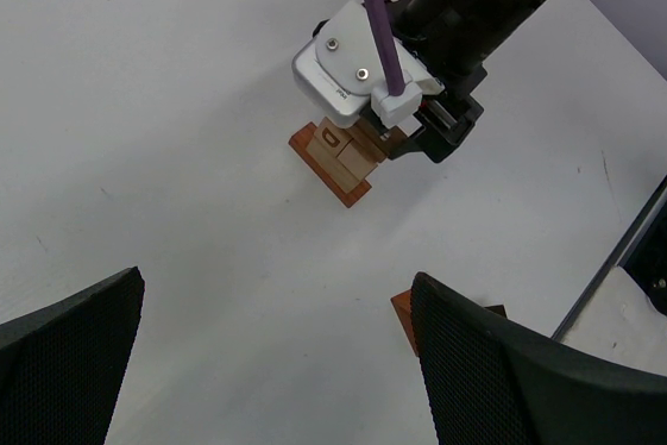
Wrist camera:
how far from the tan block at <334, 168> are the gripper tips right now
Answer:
29.6 centimeters
